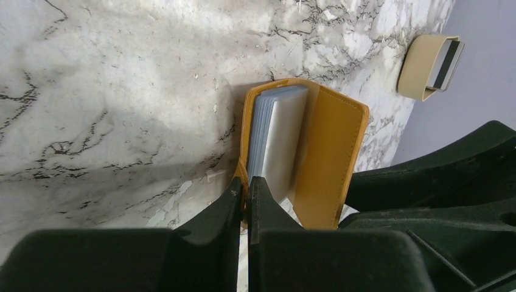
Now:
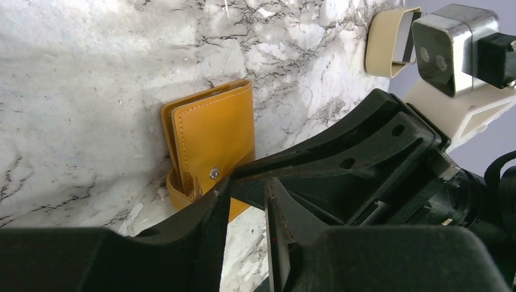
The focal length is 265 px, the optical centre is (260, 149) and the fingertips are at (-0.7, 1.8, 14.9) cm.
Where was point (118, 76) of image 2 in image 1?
[200, 50]
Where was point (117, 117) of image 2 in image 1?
[191, 90]
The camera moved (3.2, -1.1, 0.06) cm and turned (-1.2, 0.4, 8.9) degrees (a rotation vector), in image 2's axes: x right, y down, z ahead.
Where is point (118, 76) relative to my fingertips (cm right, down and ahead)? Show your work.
Same point in image 1: (200, 50)
Lens distortion: small
Corrected for the turn = (200, 50) rotated by (1.2, -0.4, -8.9) degrees = (182, 54)
Disparity in x = 182 − 118 = 64 px
Pixels from centre = 182 − 260 = -78 px
Depth = (focal length × move right − pixels from centre × move ahead) ÷ disparity = (265 × 3.2 − (-78) × 0.06) ÷ 64 = (848 − (-4.68)) ÷ 64 = 852.68 ÷ 64 = 13.3 cm
Right of the camera = (x − centre x) × depth ÷ focal length = (118 − 260) × 13.3 ÷ 265 = -7.1 cm
Down from the camera = (y − centre y) × depth ÷ focal length = (76 − 149) × 13.3 ÷ 265 = -3.7 cm
From the fingertips = (right, down, depth) − fingertips = (-7.1, -3.7, 13.3) − (-0.7, 1.8, 14.9) = (-6.4, -5.5, -1.6) cm
Between the fingers? no
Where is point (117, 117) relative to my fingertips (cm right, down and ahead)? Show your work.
Same point in image 1: (191, 90)
Lens distortion: small
Corrected for the turn = (191, 90) rotated by (1.2, -0.4, -8.9) degrees = (180, 96)
Disparity in x = 180 − 117 = 63 px
Pixels from centre = 180 − 260 = -80 px
Depth = (focal length × move right − pixels from centre × move ahead) ÷ disparity = (265 × 3.2 − (-80) × 0.06) ÷ 63 = (848 − (-4.8)) ÷ 63 = 852.8 ÷ 63 = 13.5 cm
Right of the camera = (x − centre x) × depth ÷ focal length = (117 − 260) × 13.5 ÷ 265 = -7.3 cm
Down from the camera = (y − centre y) × depth ÷ focal length = (117 − 149) × 13.5 ÷ 265 = -1.6 cm
From the fingertips = (right, down, depth) − fingertips = (-7.3, -1.6, 13.5) − (-0.7, 1.8, 14.9) = (-6.6, -3.4, -1.4) cm
Between the fingers? no
